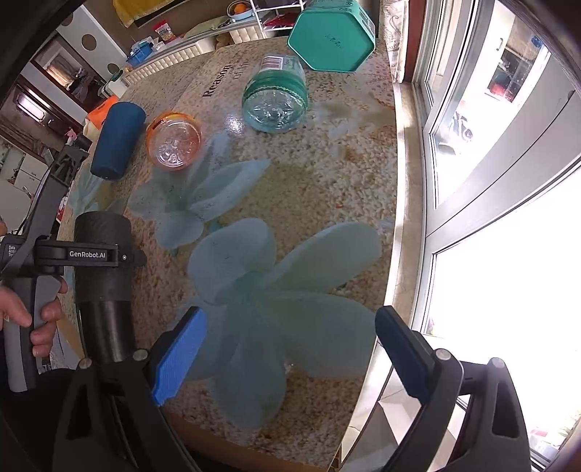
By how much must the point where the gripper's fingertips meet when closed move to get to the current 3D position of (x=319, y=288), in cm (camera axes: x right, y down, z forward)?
(2.0, -0.3, 4.2)

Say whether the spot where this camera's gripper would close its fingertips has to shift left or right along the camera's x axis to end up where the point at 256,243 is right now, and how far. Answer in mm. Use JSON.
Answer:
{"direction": "left", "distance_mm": 32}

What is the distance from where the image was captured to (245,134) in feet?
0.722

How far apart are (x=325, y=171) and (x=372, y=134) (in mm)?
65

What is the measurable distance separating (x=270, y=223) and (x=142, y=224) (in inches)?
6.48

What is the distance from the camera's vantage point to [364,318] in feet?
0.522

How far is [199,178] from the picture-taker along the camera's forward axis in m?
0.218

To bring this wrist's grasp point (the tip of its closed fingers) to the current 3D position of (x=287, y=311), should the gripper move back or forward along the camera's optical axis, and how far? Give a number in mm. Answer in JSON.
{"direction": "forward", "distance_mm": 43}

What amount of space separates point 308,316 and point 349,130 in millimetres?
179

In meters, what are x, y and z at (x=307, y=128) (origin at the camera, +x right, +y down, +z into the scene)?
(0.016, -0.120, 0.206)

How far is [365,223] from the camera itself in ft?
0.575

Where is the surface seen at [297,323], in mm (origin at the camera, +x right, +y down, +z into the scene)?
(5, 61, 168)

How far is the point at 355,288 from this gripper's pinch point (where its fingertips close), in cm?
6.1

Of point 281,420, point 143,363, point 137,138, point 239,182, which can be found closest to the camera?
point 143,363

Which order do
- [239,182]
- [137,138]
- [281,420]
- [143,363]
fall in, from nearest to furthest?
[143,363] < [281,420] < [239,182] < [137,138]

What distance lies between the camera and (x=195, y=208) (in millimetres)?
210

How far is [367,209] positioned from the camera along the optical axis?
0.177 m

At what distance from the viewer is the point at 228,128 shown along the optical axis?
0.746 ft

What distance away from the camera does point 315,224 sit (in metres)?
0.183

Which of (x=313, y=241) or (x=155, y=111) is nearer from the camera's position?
(x=313, y=241)

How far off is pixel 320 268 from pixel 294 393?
0.107 meters

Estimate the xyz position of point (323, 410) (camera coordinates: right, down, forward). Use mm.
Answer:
(26, 136, 147)

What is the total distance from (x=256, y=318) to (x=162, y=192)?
0.182m

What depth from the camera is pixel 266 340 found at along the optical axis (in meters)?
0.169

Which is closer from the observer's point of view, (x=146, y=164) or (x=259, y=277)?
(x=259, y=277)

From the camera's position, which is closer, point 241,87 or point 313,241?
point 313,241
